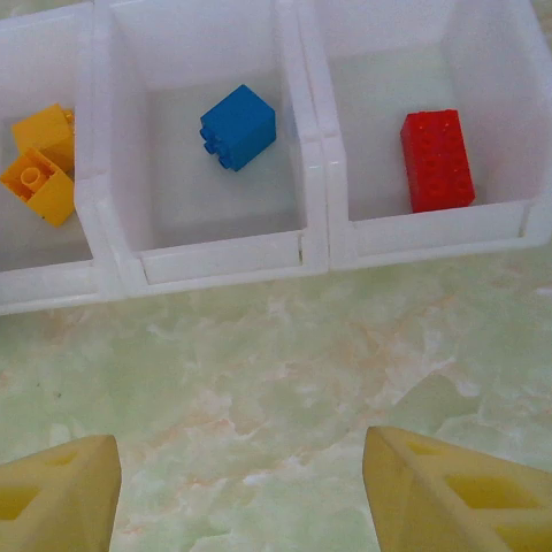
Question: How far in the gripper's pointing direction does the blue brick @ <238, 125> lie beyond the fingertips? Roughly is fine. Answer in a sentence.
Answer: The approach-axis offset between the TCP and the blue brick @ <238, 125> is 23cm.

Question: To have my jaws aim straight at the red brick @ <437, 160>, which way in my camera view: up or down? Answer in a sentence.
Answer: To face the red brick @ <437, 160> head-on, the arm should shift in its camera frame up.

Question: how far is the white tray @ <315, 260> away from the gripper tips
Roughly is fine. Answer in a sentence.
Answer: The straight-line distance between the gripper tips and the white tray is 17cm.

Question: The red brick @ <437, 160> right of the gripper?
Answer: Yes

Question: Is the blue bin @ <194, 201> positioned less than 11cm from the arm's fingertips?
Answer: No

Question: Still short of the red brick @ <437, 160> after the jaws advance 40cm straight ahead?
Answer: No

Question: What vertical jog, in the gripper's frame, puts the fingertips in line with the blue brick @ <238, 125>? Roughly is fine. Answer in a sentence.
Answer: The TCP, moving up or down in the end effector's frame to center on the blue brick @ <238, 125>, needs to go 4cm up.

